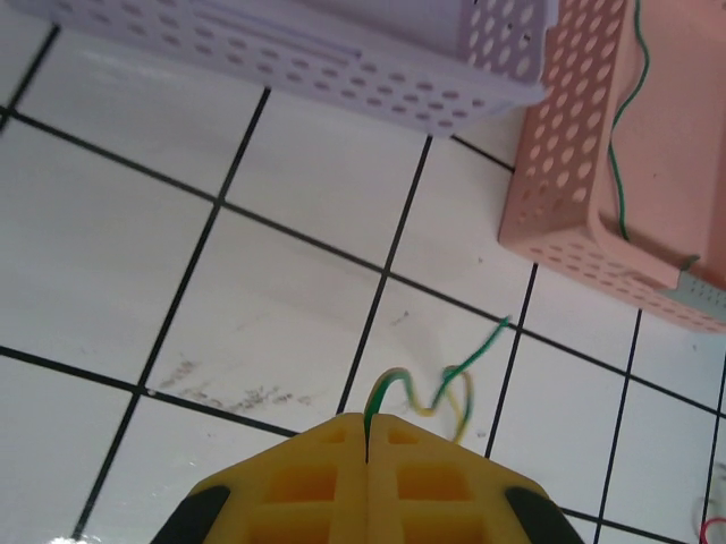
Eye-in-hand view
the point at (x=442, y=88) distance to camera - 217 millimeters.
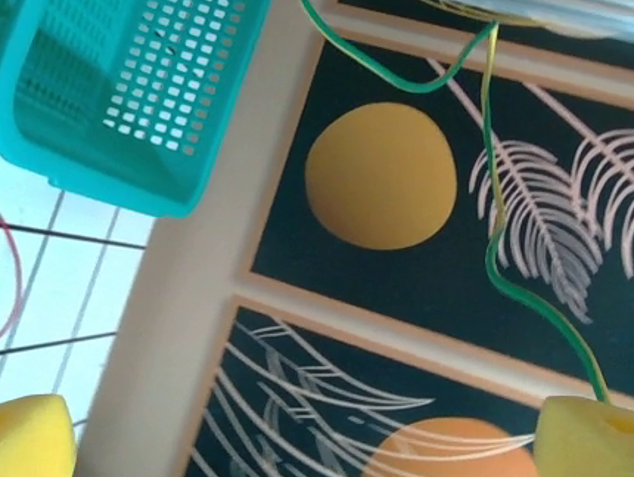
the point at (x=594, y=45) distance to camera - 672 millimeters.
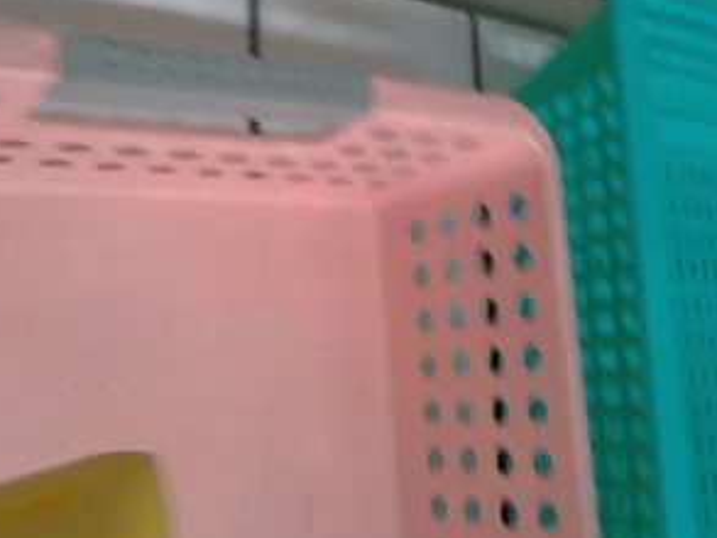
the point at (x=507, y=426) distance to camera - 293 millimeters.
